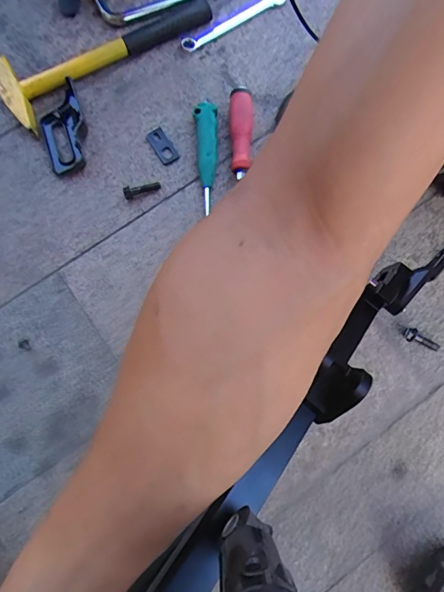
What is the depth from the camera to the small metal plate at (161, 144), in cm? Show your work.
Opposite edges: (152, 130), (173, 162)
True size parallel to the image plane ~ 5.3 cm
Apparent size = sqrt((173 - 152)**2 + (162 - 130)**2) = 38 px
Focal length ~ 390 px
Distance from the camera = focal length * true size / apparent size = 390 * 5.3 / 38 = 54.4 cm
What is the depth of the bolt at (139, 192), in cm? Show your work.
Opposite edges: (123, 195), (159, 183)
True size parallel to the image plane ~ 5.1 cm
Apparent size = sqrt((159 - 123)**2 + (195 - 183)**2) = 38 px
Distance from the camera = focal length * true size / apparent size = 390 * 5.1 / 38 = 52.3 cm
